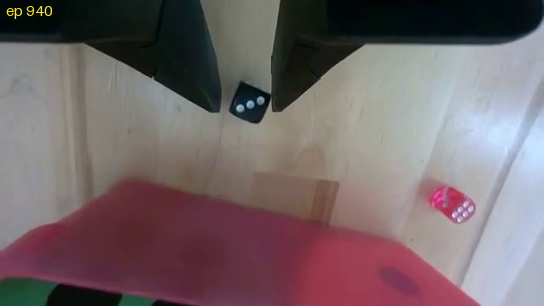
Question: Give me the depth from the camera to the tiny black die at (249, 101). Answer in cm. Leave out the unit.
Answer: 11.1

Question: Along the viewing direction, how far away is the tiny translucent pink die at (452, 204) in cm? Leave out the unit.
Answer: 13.6

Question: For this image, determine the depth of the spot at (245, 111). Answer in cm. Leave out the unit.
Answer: 11.2

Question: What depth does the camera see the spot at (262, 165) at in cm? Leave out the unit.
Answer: 12.9

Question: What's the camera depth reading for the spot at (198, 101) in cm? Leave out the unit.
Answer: 9.3

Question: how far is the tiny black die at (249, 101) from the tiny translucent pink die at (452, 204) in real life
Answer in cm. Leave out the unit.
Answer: 11.3

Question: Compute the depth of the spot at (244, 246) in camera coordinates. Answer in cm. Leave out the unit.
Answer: 9.9

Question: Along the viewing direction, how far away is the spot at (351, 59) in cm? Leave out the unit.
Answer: 11.9

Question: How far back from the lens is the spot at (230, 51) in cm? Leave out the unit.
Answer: 11.3

